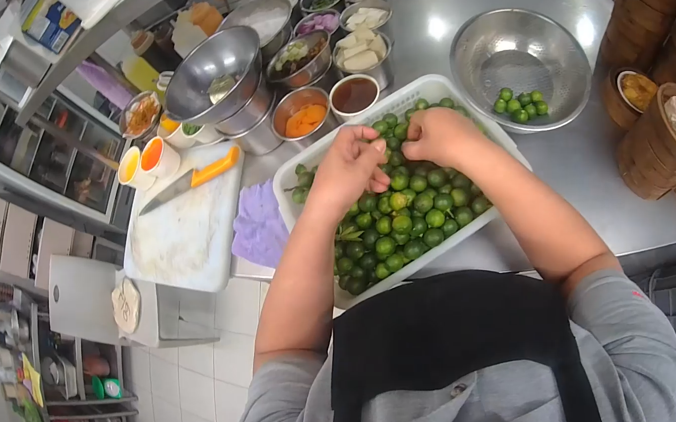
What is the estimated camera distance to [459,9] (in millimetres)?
1362

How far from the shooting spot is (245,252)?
60.2 cm

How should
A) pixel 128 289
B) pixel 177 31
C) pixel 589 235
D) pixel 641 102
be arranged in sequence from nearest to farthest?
pixel 589 235
pixel 641 102
pixel 177 31
pixel 128 289

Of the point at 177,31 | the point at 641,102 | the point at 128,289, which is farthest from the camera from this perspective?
the point at 128,289

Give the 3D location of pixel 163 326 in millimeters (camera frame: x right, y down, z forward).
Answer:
(-1142, 760, 1690)

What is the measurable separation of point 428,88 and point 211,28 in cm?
53.5

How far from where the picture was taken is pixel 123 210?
1.374 m

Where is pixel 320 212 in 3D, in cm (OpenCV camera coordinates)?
(-1.9, 0.2, 33.7)

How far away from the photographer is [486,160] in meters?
0.319

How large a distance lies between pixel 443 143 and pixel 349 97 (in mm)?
375

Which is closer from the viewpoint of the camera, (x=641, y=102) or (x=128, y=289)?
(x=641, y=102)

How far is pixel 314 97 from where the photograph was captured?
0.601m

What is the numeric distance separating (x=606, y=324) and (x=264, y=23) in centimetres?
80.8

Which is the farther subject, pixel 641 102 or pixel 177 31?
pixel 177 31

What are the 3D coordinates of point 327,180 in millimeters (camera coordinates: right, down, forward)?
(-11, -33, 338)

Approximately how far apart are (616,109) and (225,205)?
84.6 centimetres

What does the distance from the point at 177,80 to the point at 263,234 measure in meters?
0.361

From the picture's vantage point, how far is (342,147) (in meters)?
0.362

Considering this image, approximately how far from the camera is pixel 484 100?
0.495 m

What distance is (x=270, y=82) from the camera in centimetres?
57.9

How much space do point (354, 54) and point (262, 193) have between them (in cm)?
33.6

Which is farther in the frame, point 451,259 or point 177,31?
point 177,31

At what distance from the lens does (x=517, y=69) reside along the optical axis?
0.481 meters
